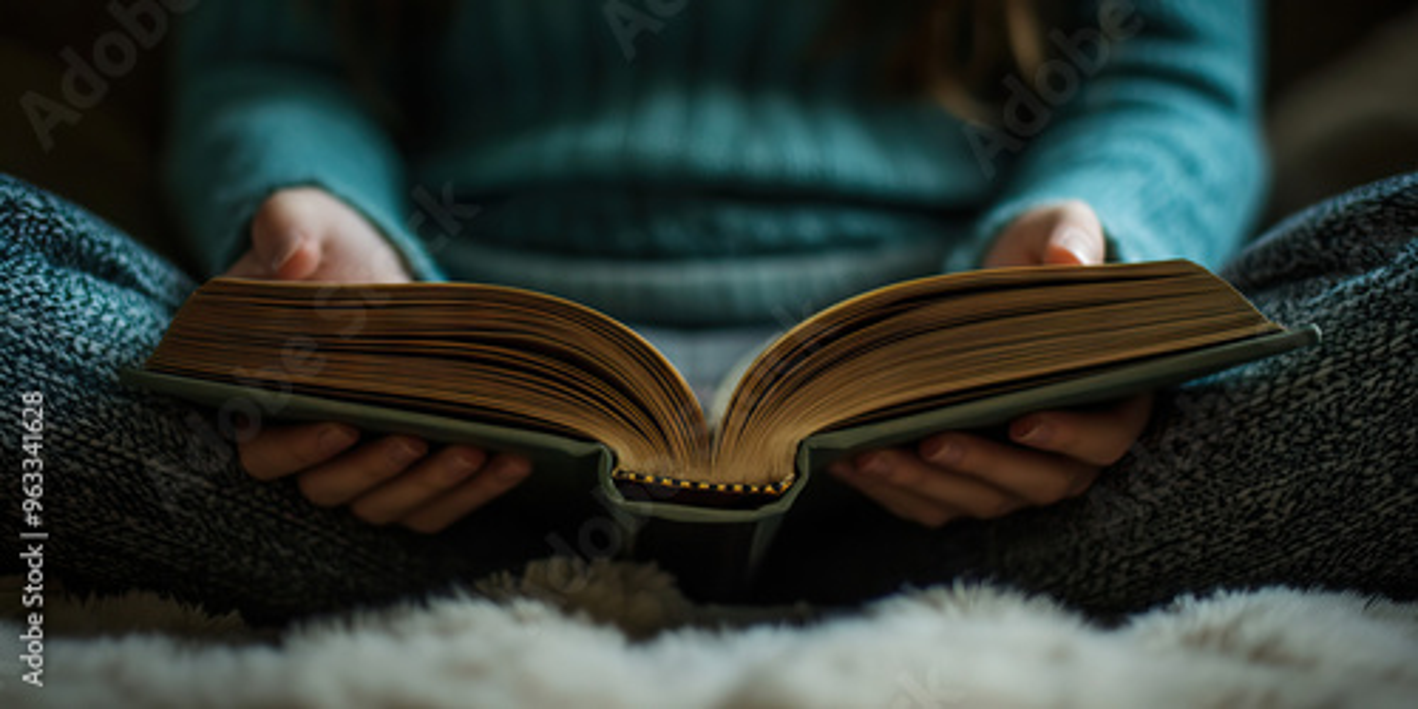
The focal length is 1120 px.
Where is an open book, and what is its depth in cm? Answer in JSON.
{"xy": [653, 406], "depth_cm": 30.3}
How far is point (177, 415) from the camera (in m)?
0.338
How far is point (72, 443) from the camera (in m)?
0.321
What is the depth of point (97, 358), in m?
0.334
